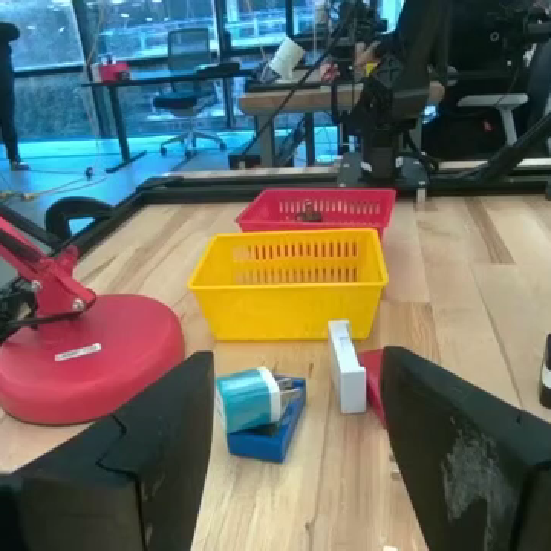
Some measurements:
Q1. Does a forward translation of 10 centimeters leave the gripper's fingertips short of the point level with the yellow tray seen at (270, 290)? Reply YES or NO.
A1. YES

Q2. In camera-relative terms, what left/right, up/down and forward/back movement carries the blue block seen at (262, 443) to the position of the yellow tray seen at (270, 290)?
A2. Right 0.7 centimeters, then up 8.8 centimeters, then forward 8.1 centimeters

